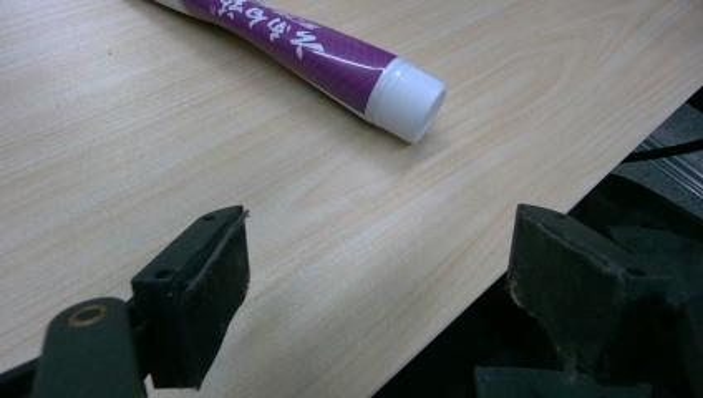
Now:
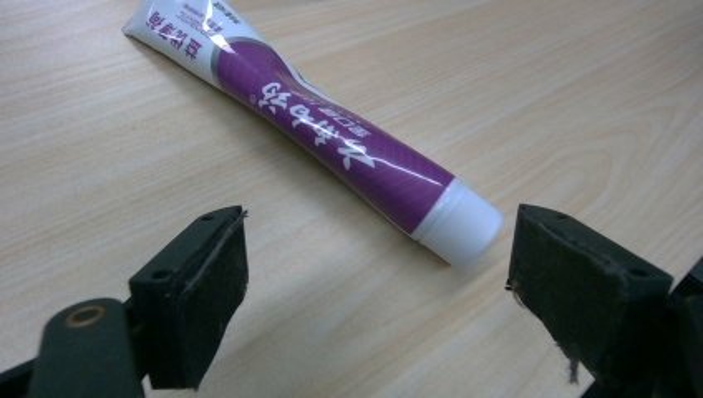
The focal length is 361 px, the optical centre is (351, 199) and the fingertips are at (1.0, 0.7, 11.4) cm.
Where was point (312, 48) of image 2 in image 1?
out of view
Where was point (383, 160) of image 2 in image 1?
[332, 45]
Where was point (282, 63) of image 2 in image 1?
out of view
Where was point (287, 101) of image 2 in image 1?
[243, 6]
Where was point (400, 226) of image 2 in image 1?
[353, 108]
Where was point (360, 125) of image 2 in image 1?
[311, 22]
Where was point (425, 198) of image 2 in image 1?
[370, 72]
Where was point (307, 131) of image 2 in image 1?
[262, 30]
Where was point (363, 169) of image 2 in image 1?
[314, 55]
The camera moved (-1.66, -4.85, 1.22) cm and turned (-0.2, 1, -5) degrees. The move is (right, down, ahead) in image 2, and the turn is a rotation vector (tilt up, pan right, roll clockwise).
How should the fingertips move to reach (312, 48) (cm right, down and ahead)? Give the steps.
Same point in image 1: out of view, so can't triangulate
Depth by eye ≈ 19.4 cm
Right of the camera = (x − centre x) × depth / focal length = (312 − 351) × 19.4 / 361 = -2.1 cm
Down from the camera = (y − centre y) × depth / focal length = (48 − 199) × 19.4 / 361 = -8.1 cm
From the fingertips = (right, down, depth) − fingertips = (-2.1, -8.1, 19.4) − (1.0, 0.7, 11.4) = (-3.1, -8.8, 8.0) cm
If I closed now, would that point be between the fingertips? no
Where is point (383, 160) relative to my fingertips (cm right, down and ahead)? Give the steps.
Same point in image 1: (332, 45)
Lens distortion: small
Without the rotation = (332, 45) rotated by (0.2, -1, 5) degrees = (339, 42)
Parallax in y = 42 − 160 = -118 px
Pixels from centre = 42 − 199 = -157 px
Depth = (focal length × move down − pixels from centre × move ahead) / parallax = (361 × (-4.85) − (-157) × 1.22) / (-118) = (-1750.85 − (-191.54)) / (-118) = -1559.31 / (-118) = 13.2 cm
Right of the camera = (x − centre x) × depth / focal length = (383 − 351) × 13.2 / 361 = 1.2 cm
Down from the camera = (y − centre y) × depth / focal length = (160 − 199) × 13.2 / 361 = -1.4 cm
From the fingertips = (right, down, depth) − fingertips = (1.2, -1.4, 13.2) − (1.0, 0.7, 11.4) = (0.2, -2.1, 1.8) cm
If I closed now, would that point be between the fingertips? no
